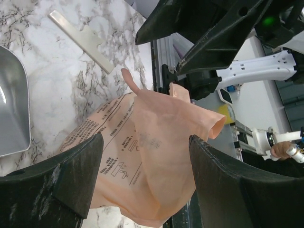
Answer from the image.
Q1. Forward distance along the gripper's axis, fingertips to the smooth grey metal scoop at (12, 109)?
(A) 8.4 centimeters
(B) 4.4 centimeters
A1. (A) 8.4 centimeters

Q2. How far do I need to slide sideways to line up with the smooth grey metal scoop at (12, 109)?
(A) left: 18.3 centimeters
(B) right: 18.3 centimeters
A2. (A) left: 18.3 centimeters

